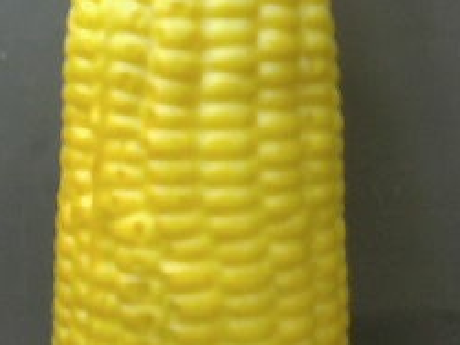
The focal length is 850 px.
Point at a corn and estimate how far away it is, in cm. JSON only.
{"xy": [200, 322], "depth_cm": 11.8}
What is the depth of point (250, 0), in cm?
11.4
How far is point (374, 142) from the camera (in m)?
0.150
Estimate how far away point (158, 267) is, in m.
0.118
